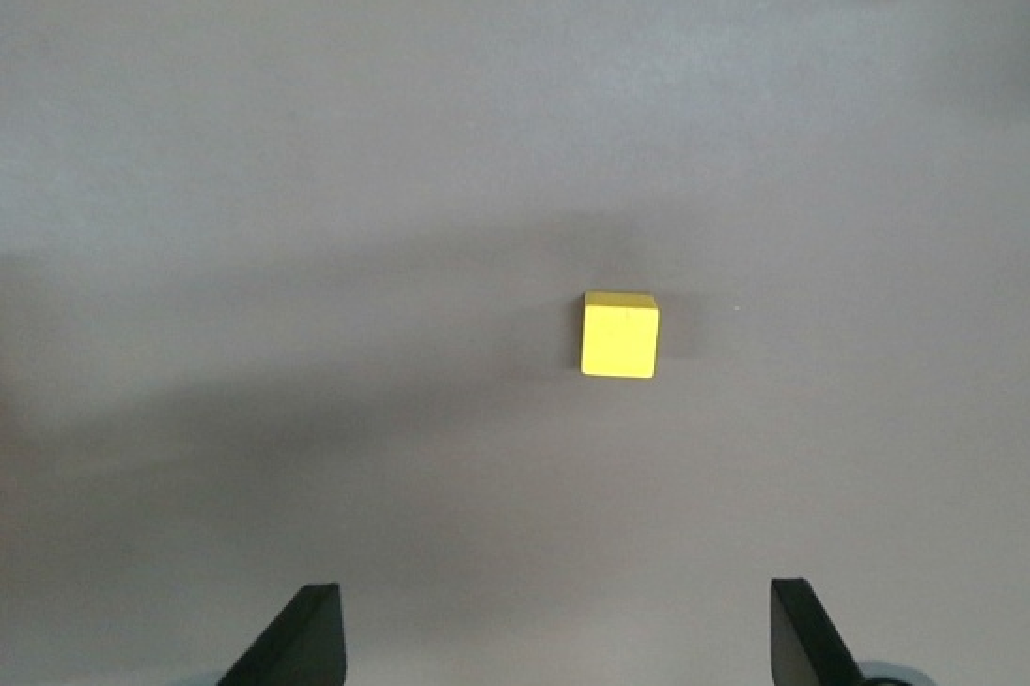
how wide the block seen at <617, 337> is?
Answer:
Approximately 5.3 centimetres.
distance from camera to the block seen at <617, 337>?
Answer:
Maybe 49.7 centimetres.
